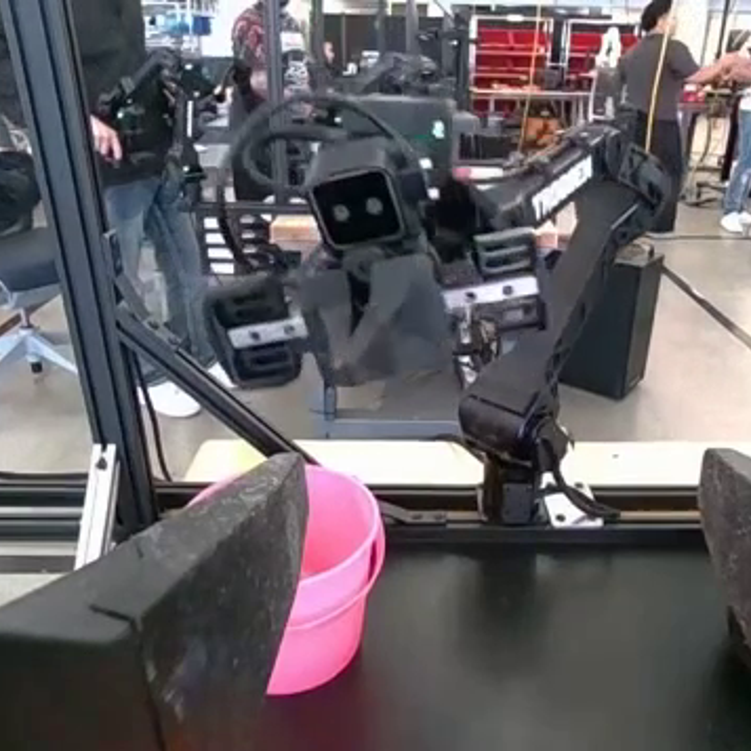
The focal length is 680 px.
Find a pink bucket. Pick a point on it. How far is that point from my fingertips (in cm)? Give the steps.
Where the fingertips would meet: at (498, 488), depth ≈ 10.9 cm
Pink bucket: at (343, 529), depth ≈ 54.8 cm
Forward = object depth - fingertip depth = 54.8 - 10.9 = 43.9 cm
Right of the fingertips ≈ -8.2 cm
Down from the fingertips ≈ 10.7 cm
Total distance = √(forward² + right² + down²) = √(43.9² + (-8.2)² + 10.7²) = 45.9 cm
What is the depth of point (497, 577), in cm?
61.1
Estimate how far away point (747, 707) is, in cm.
49.0
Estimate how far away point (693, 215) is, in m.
5.446
